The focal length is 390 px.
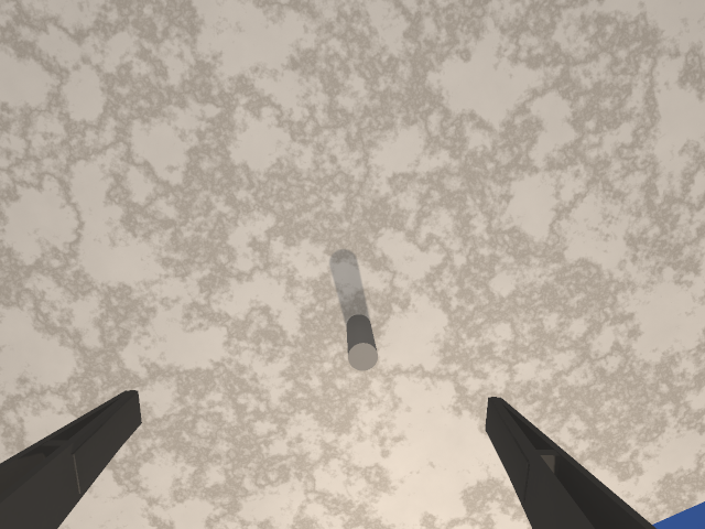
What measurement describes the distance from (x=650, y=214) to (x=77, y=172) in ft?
1.86

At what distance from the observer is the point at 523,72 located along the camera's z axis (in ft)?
1.21

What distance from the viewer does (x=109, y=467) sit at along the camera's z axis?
0.44 metres

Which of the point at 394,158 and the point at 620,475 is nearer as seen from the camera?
the point at 394,158

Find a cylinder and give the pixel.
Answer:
(360, 343)

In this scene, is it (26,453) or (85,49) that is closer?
(26,453)

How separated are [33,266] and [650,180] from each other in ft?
2.03

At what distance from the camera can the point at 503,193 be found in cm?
39.1

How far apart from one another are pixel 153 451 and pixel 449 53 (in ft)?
1.68

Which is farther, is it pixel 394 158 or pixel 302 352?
pixel 302 352

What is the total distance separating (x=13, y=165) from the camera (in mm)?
371

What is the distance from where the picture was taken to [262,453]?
44.0 cm

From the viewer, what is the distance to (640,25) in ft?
1.20

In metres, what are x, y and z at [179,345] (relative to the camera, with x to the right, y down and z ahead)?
(-0.181, 0.085, 0.412)

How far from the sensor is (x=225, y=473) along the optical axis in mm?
444

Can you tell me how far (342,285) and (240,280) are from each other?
103 mm

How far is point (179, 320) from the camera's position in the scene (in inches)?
15.99

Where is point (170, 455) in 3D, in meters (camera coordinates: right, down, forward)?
(-0.202, 0.212, 0.437)
